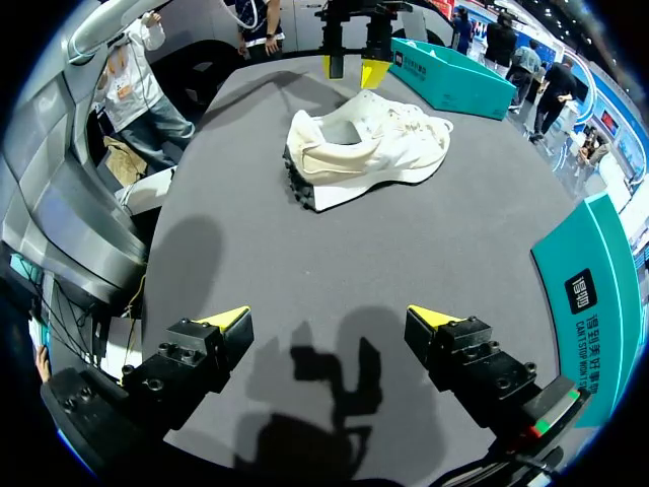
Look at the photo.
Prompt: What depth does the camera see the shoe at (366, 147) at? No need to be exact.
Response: 23 cm

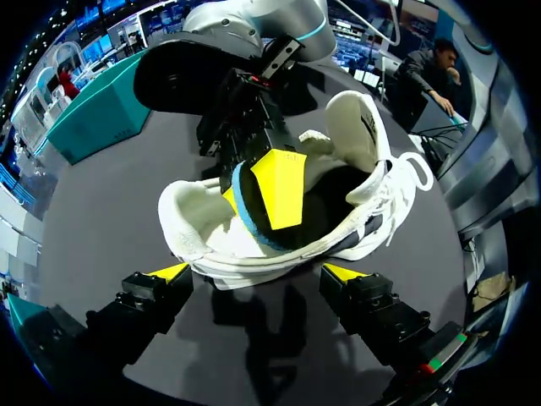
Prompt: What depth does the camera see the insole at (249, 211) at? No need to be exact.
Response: 10 cm

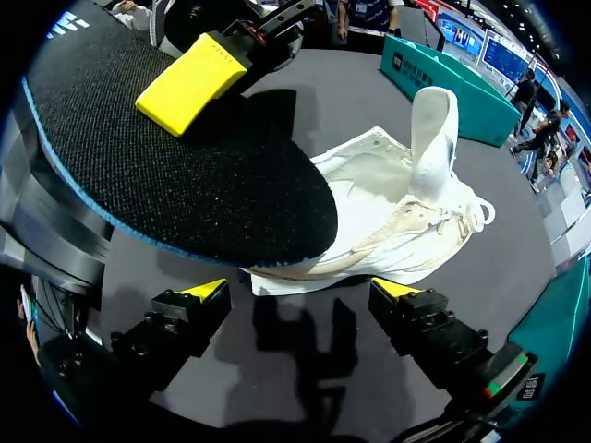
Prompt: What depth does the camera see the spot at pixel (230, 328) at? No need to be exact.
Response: 16 cm

